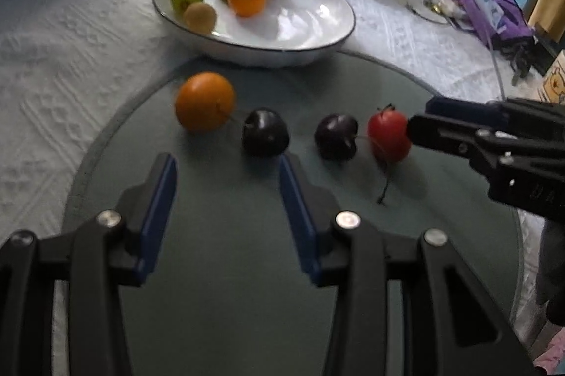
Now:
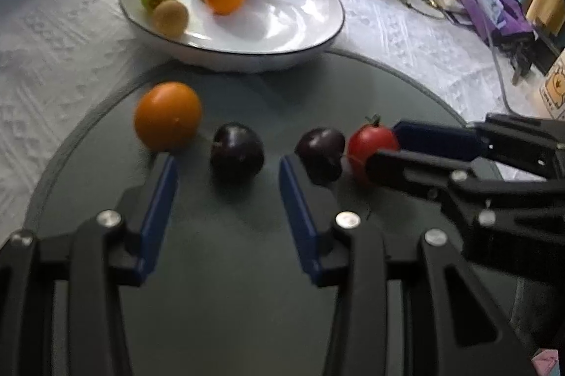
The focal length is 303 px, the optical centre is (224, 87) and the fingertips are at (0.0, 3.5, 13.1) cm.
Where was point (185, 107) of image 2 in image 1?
[223, 93]
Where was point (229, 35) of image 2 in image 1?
[253, 34]
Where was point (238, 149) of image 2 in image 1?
[267, 130]
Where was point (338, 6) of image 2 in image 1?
[350, 11]
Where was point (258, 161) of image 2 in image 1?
[284, 141]
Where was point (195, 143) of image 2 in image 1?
[228, 125]
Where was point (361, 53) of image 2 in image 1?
[370, 54]
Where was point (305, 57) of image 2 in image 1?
[321, 54]
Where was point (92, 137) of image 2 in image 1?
[131, 122]
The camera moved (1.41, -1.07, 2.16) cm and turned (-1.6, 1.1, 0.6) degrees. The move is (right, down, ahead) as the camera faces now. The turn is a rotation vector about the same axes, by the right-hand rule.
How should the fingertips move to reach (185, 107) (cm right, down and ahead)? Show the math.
Same point in image 1: (223, 93)
Lens distortion: small
With the camera's turn undone = (223, 93) rotated by (1.6, -1.1, -0.6) degrees = (217, 85)
Shift in x = 217 - 185 = 32 px
Pixels from centre = 217 - 224 = -7 px
Depth = (focal length * move right - pixels from centre * move ahead) / shift = (303 * 1.41 - (-7) * 2.16) / 32 = (427.23 - (-15.12)) / 32 = 442.35 / 32 = 13.8 cm
Right of the camera = (x - centre x) * depth / focal length = (185 - 224) * 13.8 / 303 = -1.8 cm
Down from the camera = (y - centre y) * depth / focal length = (107 - 87) * 13.8 / 303 = 0.9 cm
From the fingertips = (right, down, depth) - fingertips = (-1.8, 0.9, 13.8) - (0.0, 3.5, 13.1) = (-1.8, -2.6, 0.7) cm
Is that point where the fingertips would close? no
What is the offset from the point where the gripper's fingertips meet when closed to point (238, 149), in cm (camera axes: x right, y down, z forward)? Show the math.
Same point in image 1: (267, 130)
Lens distortion: small
With the camera's turn undone = (267, 130) rotated by (1.6, -1.1, -0.6) degrees = (261, 121)
Shift in y = 121 - 149 = -28 px
Pixels from centre = 121 - 87 = 34 px
Depth = (focal length * move down - pixels from centre * move ahead) / shift = (303 * (-1.07) - 34 * 2.16) / (-28) = (-324.21 - 73.44) / (-28) = -397.65 / (-28) = 14.2 cm
Right of the camera = (x - centre x) * depth / focal length = (238 - 224) * 14.2 / 303 = 0.7 cm
Down from the camera = (y - centre y) * depth / focal length = (149 - 87) * 14.2 / 303 = 2.9 cm
From the fingertips = (right, down, depth) - fingertips = (0.7, 2.9, 14.2) - (0.0, 3.5, 13.1) = (0.7, -0.6, 1.1) cm
Is that point where the fingertips would close? maybe
